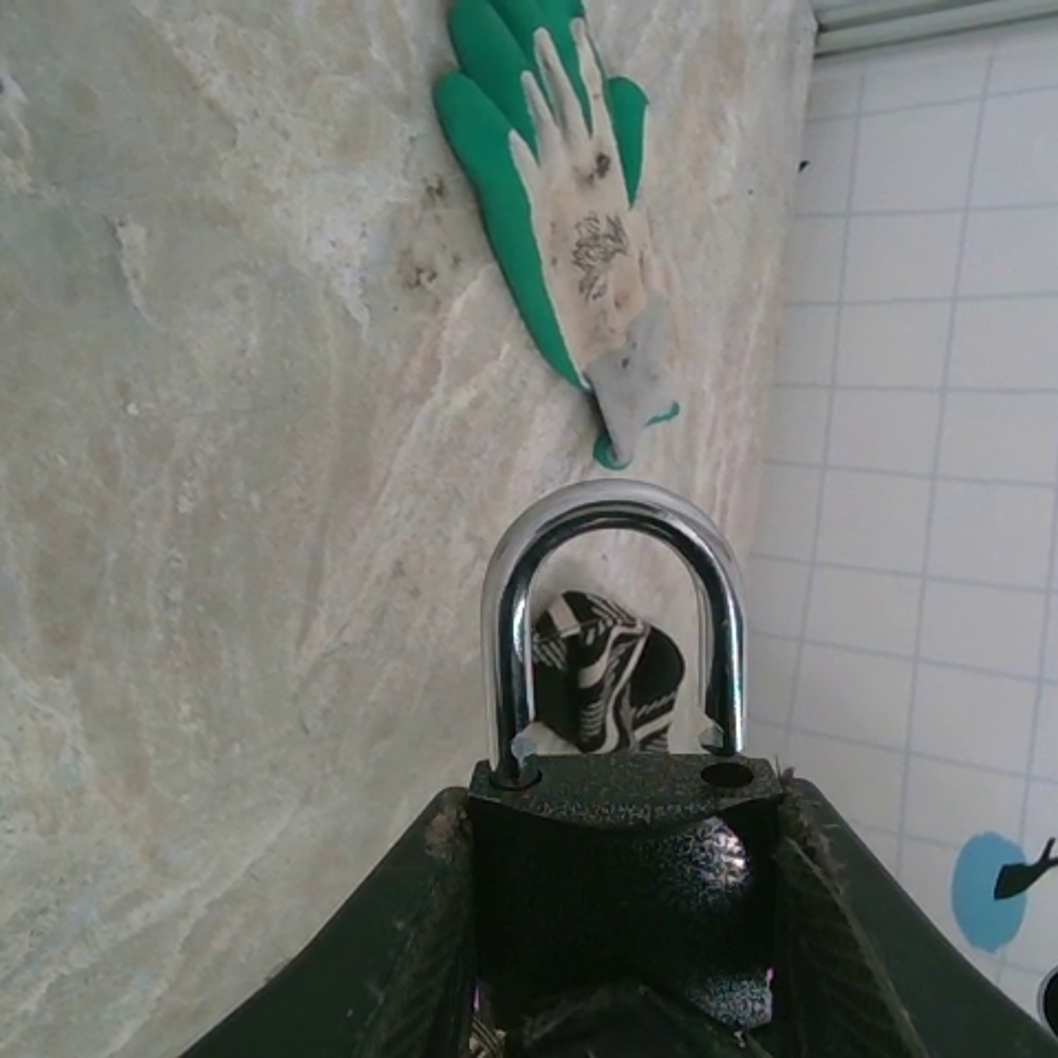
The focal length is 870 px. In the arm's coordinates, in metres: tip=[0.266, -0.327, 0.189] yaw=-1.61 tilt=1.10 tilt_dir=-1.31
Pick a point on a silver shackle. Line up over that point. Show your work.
Silver shackle: pixel (611, 512)
Spot straight below the gripper: (620, 830)
Offset right in the image: about 0.009 m
Offset up in the image: about 0.034 m
Image right, in the arm's axes = (cos(yaw), sin(yaw)) = (cos(-1.61), sin(-1.61)) = (-0.039, -0.999)
Image up, in the arm's axes = (-sin(yaw), cos(yaw)) = (0.999, -0.039)
Move = offset right * image right + offset up * image up = 0.009 * (-0.039, -0.999) + 0.034 * (0.999, -0.039) = (0.034, -0.010) m
Target = tip + move = (0.266, -0.327) + (0.034, -0.010) = (0.300, -0.337) m
Distance to move = sqrt(0.034^2 + (-0.010)^2) = 0.035 m
Lined up before the move (within 0.02 m)? 0.035 >= 0.02, so no
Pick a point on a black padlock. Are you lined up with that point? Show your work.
Black padlock: pixel (611, 849)
Spot straight below the gripper: (620, 830)
Offset right in the image: about -0.005 m
Offset up in the image: about 0.002 m
Image right, in the arm's axes = (cos(yaw), sin(yaw)) = (cos(-1.61), sin(-1.61)) = (-0.039, -0.999)
Image up, in the arm's axes = (-sin(yaw), cos(yaw)) = (0.999, -0.039)
Move = offset right * image right + offset up * image up = -0.005 * (-0.039, -0.999) + 0.002 * (0.999, -0.039) = (0.002, 0.005) m
Target = tip + move = (0.266, -0.327) + (0.002, 0.005) = (0.268, -0.322) m
Distance to move = sqrt(0.002^2 + 0.005^2) = 0.005 m
Lined up (within 0.02 m)? 0.005 < 0.02, so yes
